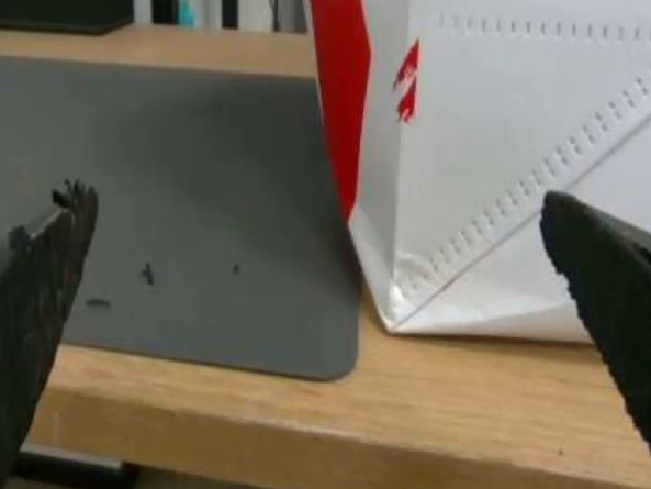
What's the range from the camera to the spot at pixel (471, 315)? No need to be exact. 27 cm.
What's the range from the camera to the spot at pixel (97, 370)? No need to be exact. 25 cm.
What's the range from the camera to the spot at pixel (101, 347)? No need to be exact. 26 cm.
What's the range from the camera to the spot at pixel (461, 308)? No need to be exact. 27 cm.
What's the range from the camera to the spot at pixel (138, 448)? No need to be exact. 24 cm.
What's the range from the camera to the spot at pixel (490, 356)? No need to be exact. 29 cm.
